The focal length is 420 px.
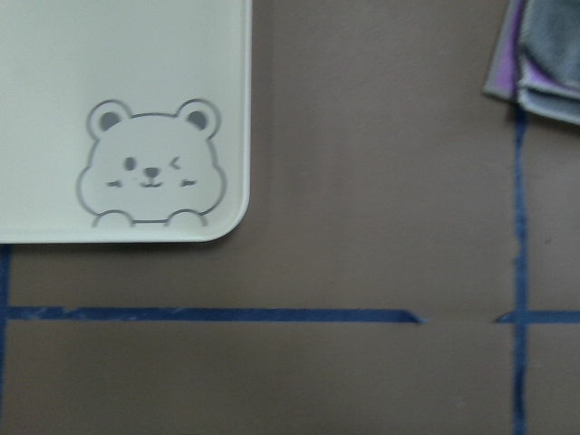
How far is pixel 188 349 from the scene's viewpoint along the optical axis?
1.045 ft

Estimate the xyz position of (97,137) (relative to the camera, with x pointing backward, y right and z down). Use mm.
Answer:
(-327, -151, -62)

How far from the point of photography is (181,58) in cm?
33.2

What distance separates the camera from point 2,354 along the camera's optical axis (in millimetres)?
317

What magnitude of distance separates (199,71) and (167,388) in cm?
24.6

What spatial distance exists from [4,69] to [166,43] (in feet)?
0.427

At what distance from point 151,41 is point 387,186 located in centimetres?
21.9

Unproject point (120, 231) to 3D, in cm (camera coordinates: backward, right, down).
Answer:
(-32.1, -13.0, 1.2)

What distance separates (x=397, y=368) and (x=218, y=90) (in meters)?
0.256

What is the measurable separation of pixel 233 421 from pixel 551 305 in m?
0.259

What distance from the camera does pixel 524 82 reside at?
32.3 cm

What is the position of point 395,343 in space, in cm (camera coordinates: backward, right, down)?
(-32.0, 8.0, 9.7)

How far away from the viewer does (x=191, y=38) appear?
0.333 m

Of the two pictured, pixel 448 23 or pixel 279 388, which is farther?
pixel 448 23

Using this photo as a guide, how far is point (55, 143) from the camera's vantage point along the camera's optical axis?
32.7cm

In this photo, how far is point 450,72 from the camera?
0.335 m

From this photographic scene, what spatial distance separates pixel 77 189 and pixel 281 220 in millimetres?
160

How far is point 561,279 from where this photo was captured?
0.324 meters

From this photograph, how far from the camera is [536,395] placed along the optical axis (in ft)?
1.041
